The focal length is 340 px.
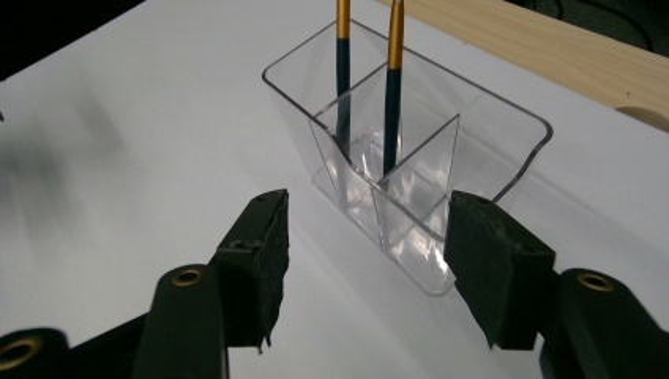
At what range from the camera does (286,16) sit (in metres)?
0.39

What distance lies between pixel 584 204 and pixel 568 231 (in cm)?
2.3

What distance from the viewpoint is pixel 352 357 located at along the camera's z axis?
0.640 feet

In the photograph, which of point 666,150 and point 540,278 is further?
point 666,150

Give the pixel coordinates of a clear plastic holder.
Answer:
[442, 166]

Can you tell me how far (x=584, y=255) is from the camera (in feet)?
0.66

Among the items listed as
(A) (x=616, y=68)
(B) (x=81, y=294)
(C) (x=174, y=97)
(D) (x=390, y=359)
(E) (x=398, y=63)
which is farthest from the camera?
(C) (x=174, y=97)

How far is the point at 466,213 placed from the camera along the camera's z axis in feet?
0.29

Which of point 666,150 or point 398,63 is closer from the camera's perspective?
point 398,63

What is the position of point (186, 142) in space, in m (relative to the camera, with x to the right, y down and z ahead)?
(-0.137, -0.043, 0.318)

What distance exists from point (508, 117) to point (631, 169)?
141 millimetres

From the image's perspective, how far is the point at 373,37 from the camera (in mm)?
181

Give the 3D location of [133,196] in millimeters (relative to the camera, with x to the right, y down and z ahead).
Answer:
(-176, 6, 299)

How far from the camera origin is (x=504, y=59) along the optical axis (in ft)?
1.06

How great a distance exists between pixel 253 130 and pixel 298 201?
0.302 feet

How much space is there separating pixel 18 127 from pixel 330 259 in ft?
1.34

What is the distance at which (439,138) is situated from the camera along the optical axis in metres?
0.17

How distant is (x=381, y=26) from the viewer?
0.35 m
